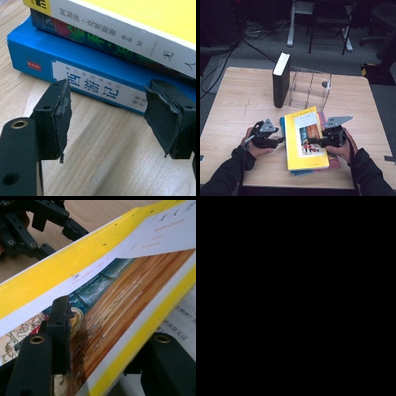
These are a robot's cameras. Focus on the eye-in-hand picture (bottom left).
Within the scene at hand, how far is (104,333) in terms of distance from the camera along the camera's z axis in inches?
3.73

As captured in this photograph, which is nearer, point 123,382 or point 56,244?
point 123,382

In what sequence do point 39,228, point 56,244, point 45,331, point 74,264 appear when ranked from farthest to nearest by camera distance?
point 56,244 > point 39,228 > point 74,264 > point 45,331

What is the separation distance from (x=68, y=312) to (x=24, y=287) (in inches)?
3.16

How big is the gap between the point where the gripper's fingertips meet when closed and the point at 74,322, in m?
0.019

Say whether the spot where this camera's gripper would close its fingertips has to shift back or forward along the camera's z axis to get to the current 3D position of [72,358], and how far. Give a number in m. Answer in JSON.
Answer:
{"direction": "back", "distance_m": 0.029}

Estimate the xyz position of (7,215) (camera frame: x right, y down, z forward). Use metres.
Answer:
(-0.098, -0.088, 0.179)

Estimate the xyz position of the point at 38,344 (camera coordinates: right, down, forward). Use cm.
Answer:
(-2.2, 1.8, 6.4)

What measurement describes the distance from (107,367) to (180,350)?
0.089 feet

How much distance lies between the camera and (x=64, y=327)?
7.3cm

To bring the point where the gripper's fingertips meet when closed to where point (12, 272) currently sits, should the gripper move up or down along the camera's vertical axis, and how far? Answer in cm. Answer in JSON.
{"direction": "up", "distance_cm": 4.7}

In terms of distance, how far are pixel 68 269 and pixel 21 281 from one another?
0.046 meters

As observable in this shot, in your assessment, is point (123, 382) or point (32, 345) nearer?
point (32, 345)

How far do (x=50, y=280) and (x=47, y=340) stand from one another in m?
0.100

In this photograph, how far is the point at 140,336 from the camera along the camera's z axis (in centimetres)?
6.3

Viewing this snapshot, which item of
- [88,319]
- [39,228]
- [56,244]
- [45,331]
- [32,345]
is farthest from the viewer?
[56,244]

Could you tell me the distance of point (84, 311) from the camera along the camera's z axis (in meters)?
0.129

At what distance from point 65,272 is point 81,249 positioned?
0.121ft

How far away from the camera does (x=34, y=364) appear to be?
5.5cm

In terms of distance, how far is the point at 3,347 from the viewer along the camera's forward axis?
0.116 meters

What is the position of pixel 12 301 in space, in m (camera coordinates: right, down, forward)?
(-0.073, 0.003, 0.144)

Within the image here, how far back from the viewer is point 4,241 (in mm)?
179

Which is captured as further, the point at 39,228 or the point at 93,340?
the point at 39,228

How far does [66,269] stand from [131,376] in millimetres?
110

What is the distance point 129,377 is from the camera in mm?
151

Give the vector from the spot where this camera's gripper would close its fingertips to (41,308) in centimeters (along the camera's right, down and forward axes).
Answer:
(-3.9, 0.0, 2.5)

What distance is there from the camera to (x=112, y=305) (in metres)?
0.109
